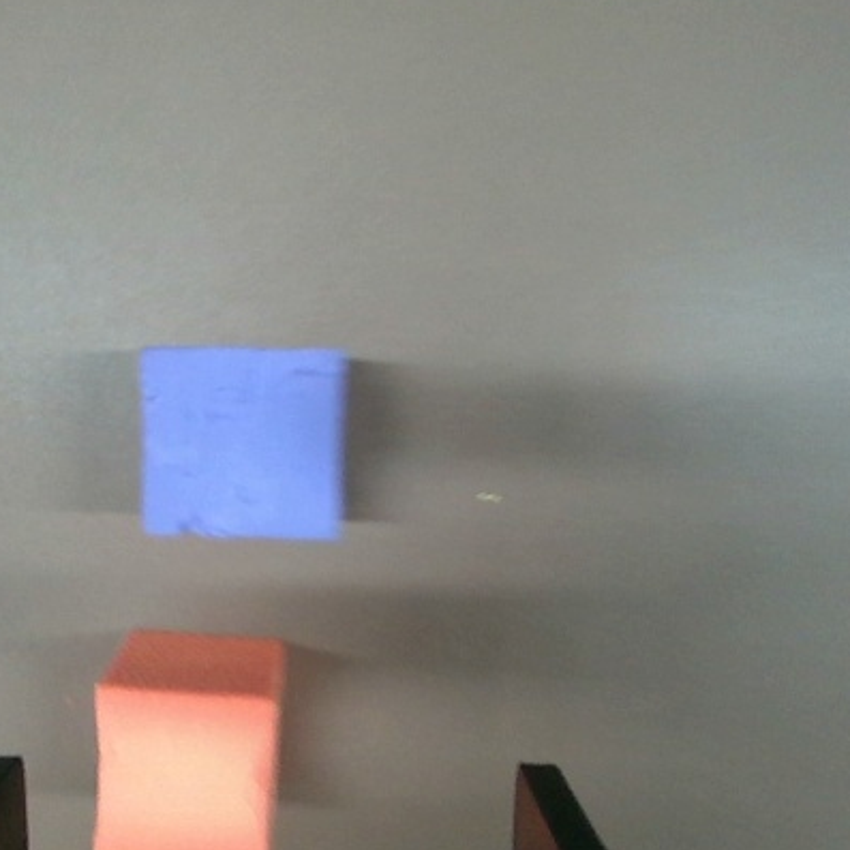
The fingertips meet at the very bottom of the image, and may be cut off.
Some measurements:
What depth would a depth sensor at the camera report for the block near (243, 427)? 0.252 m
how much do we shift the wrist sideways to center the fingers on the block near (243, 427) Left 0.014 m
